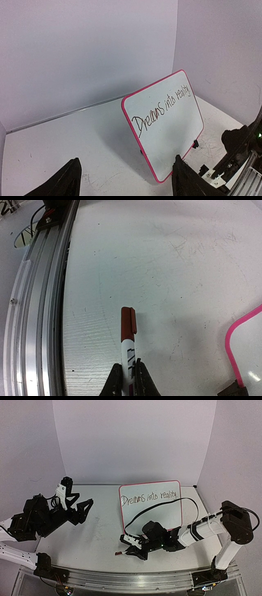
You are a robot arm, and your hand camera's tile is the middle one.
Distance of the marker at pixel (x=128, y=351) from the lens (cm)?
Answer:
9.6 centimeters
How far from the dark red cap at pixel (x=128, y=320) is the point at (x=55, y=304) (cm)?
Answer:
11.7 centimeters
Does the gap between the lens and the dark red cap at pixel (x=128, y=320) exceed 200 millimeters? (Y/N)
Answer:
N
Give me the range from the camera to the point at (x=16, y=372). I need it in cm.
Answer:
13.3 centimeters
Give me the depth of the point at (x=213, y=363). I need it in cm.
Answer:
13.9 centimeters
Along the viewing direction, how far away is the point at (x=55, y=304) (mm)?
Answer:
180 millimeters
